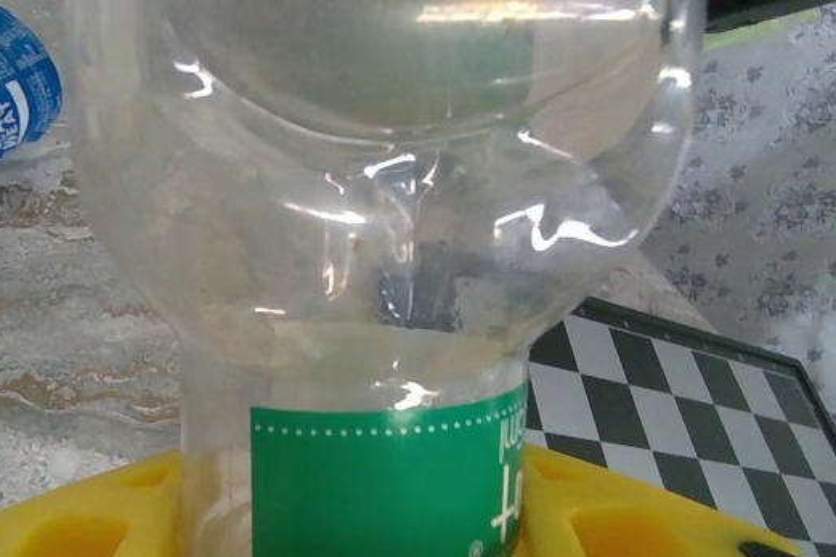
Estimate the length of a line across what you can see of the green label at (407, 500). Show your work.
Actual span ≈ 2.9 cm
Edge pixels: (253, 513), (520, 491)
Span in pixels = √((520 − 253)² + (513 − 491)²) = 268 px
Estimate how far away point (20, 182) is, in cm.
30.4
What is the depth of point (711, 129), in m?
0.565
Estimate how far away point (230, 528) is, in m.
0.065
